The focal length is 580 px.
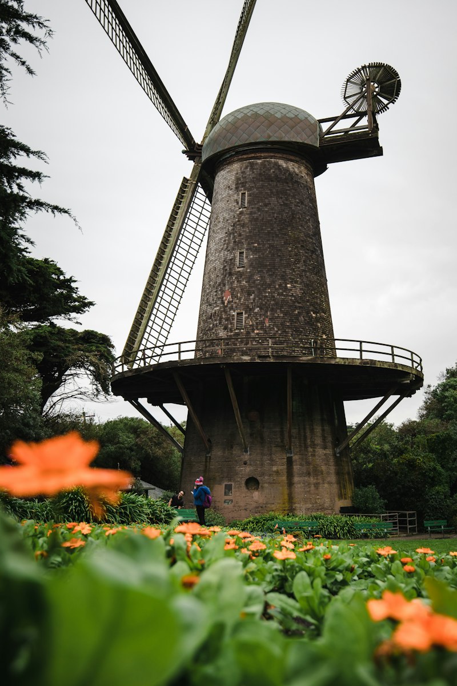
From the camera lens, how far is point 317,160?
2211 centimetres

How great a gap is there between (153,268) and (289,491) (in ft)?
33.3

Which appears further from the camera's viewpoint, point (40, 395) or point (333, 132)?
point (40, 395)

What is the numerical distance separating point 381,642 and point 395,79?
81.1 feet

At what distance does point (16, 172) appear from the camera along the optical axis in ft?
38.3

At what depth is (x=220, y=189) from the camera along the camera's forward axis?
21339mm

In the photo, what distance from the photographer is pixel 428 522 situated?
62.7 feet

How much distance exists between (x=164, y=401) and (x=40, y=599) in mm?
22018

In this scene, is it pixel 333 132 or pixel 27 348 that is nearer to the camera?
pixel 333 132

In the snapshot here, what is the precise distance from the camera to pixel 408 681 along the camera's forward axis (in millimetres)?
1133

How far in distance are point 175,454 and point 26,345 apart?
66.8 feet

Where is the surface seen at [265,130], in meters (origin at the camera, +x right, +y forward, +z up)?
(1.36, 20.78, 7.73)

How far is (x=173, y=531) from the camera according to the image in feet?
10.4

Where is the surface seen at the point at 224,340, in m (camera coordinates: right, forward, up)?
(-0.14, 18.60, 0.08)

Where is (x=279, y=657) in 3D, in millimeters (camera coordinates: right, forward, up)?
(94, 1094, -582)

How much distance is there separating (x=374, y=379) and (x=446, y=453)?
30.5 ft

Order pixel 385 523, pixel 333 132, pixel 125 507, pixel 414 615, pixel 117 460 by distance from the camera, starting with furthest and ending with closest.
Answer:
1. pixel 117 460
2. pixel 333 132
3. pixel 385 523
4. pixel 125 507
5. pixel 414 615

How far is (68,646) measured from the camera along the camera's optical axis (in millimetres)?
829

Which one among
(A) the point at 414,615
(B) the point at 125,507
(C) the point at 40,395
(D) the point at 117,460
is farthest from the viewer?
(D) the point at 117,460

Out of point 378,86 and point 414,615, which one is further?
point 378,86

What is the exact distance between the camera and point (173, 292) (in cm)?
2293

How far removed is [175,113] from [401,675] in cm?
2639

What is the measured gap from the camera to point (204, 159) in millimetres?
22638
